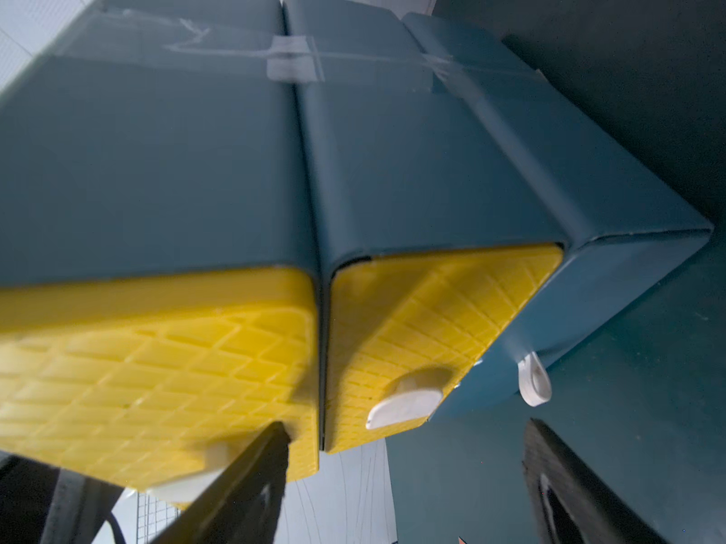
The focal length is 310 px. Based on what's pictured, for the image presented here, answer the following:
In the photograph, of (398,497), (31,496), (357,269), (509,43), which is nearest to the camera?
(357,269)

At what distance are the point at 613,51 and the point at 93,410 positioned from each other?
24.4 centimetres

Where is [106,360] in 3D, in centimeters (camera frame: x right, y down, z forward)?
(-5.2, 1.7, 6.9)

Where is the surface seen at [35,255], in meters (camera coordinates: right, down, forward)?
(-0.061, -0.003, 0.065)

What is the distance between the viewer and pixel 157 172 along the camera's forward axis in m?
0.081

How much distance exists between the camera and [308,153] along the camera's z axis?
0.097 metres

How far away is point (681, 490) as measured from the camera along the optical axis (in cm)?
12.5

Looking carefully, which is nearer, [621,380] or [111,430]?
[111,430]

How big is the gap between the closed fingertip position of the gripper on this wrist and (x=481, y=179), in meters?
0.083

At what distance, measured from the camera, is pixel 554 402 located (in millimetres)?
193

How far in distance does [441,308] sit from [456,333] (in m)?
0.022

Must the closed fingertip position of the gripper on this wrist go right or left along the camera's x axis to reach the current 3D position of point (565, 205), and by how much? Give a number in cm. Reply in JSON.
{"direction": "right", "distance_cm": 5.5}

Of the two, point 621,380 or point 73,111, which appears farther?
point 621,380

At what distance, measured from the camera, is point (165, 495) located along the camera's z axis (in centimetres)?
13.2

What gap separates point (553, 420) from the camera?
195 millimetres

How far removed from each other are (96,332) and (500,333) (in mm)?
122

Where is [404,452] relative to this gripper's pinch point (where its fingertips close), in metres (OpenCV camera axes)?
(0.059, 0.228, 0.407)

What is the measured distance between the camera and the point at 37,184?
74mm

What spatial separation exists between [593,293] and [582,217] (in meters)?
0.044

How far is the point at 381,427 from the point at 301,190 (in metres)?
0.129

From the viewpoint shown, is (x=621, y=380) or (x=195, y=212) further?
(x=621, y=380)

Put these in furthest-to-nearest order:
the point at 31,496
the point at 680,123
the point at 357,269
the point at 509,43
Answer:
the point at 509,43 > the point at 31,496 > the point at 680,123 > the point at 357,269

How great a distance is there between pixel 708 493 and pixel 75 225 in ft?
0.765

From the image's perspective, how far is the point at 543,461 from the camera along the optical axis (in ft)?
0.262

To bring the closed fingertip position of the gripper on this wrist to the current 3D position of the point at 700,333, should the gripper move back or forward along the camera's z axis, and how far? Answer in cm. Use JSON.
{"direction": "forward", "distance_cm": 2.0}

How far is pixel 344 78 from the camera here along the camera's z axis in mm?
122

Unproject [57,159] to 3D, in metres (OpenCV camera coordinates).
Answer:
(-0.070, -0.024, 0.079)
